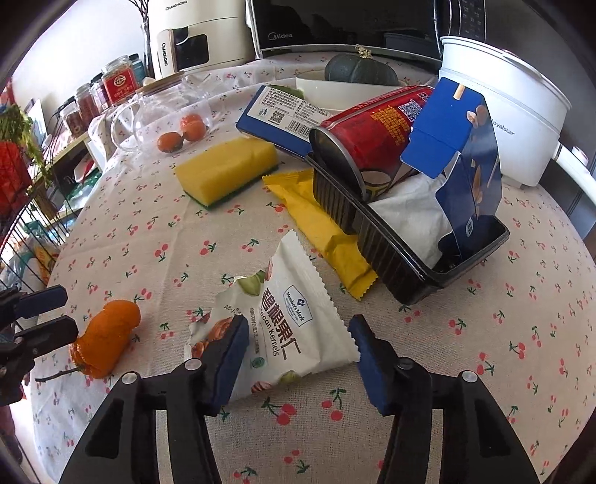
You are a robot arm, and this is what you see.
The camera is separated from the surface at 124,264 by 161 mm.
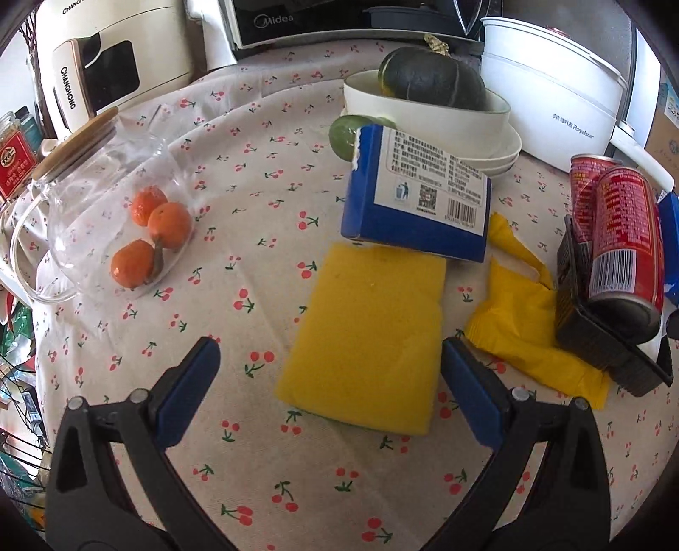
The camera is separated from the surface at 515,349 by 101 mm.
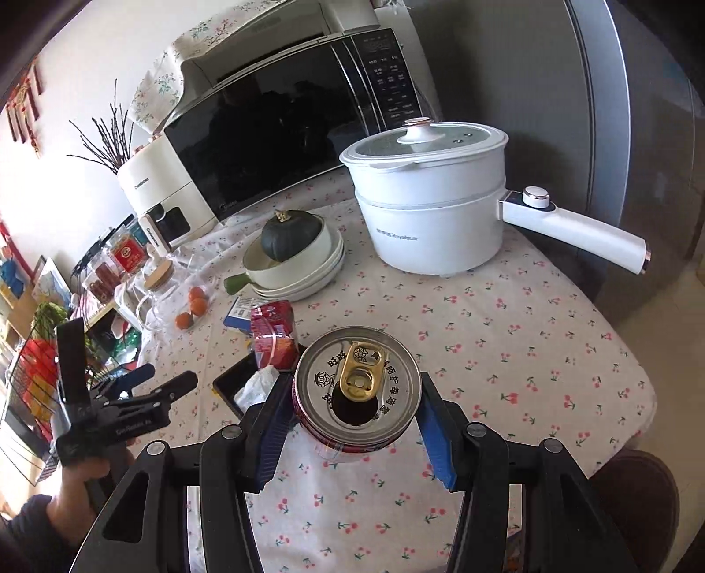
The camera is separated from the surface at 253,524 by 207 mm.
